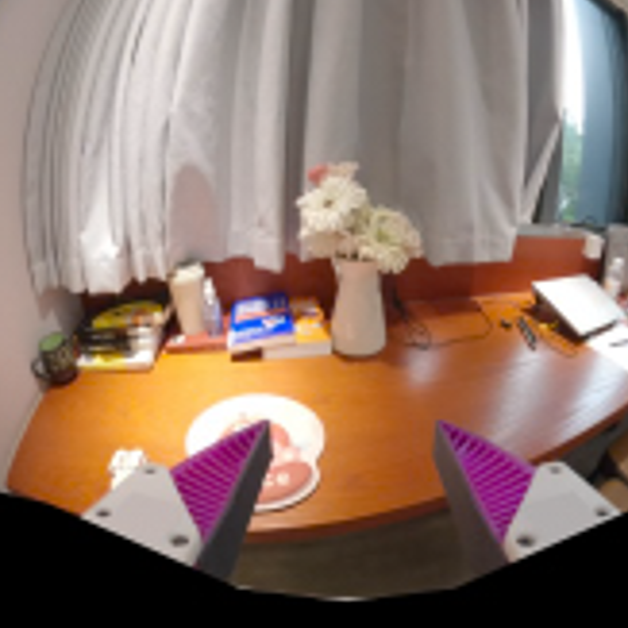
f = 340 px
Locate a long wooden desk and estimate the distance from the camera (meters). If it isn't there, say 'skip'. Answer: [379, 406], 0.59 m
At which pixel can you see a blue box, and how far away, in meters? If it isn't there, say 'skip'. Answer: [275, 325], 0.74 m
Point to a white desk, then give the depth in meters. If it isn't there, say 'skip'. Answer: skip
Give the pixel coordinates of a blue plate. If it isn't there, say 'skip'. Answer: skip
